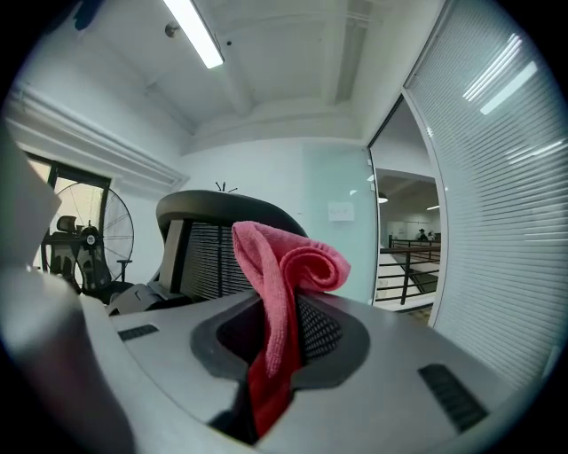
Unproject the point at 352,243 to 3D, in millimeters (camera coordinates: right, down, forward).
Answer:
(791, 224, 1428)

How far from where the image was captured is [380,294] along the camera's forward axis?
5.416 feet

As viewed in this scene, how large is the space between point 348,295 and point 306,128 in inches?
91.75

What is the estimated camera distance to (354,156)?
1.526m

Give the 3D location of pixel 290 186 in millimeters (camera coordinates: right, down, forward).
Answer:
(84, -462, 1617)

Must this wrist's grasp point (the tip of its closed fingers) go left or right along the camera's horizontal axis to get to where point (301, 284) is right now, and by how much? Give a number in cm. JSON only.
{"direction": "right", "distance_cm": 2.1}

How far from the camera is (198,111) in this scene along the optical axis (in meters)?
1.820

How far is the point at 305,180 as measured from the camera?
159.4cm

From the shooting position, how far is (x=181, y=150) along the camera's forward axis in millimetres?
2029

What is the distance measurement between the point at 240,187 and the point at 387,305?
2.831 metres

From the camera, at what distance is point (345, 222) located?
1.463m

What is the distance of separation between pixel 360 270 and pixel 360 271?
11 mm

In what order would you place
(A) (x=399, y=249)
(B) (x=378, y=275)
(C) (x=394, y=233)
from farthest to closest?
(C) (x=394, y=233)
(A) (x=399, y=249)
(B) (x=378, y=275)

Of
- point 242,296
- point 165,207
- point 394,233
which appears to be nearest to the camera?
point 242,296

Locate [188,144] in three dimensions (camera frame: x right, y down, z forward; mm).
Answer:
(-1901, -1580, 2106)

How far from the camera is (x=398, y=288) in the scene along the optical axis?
1.598 metres

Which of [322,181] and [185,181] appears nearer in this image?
[322,181]

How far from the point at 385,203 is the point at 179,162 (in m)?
3.823

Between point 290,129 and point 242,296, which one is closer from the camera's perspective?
point 242,296

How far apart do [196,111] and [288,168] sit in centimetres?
224.2

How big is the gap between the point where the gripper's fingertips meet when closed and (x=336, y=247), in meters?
1.495

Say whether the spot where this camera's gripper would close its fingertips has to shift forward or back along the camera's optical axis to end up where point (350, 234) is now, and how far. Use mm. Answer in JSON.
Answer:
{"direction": "forward", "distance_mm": 1336}

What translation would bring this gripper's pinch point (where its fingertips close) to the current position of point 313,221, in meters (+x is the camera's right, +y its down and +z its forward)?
(0.353, -0.085, 1.419)

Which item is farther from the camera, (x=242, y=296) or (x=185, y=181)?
(x=185, y=181)

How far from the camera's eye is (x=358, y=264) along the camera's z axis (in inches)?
54.92

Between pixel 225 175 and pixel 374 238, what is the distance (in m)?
2.145

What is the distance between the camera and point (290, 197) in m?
1.602
